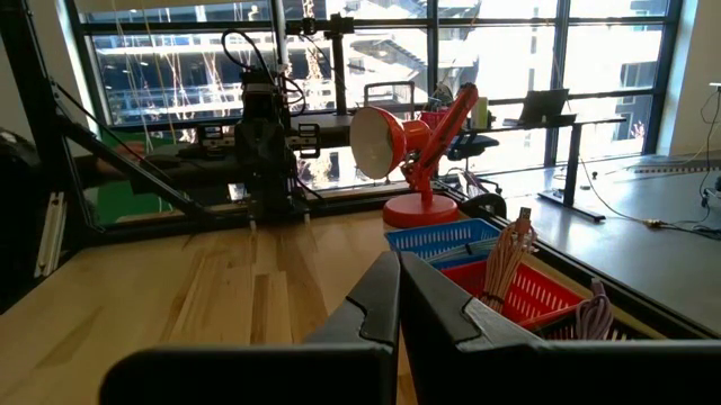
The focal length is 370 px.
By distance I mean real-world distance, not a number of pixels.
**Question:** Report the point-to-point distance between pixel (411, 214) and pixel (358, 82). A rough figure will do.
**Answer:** Best guess: 11 feet.

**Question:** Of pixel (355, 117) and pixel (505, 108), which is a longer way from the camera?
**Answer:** Pixel (505, 108) is deeper.

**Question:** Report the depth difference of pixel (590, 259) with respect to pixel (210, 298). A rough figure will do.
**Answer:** 6 feet farther.

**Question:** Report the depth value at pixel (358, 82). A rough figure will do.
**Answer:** Maybe 12 feet.

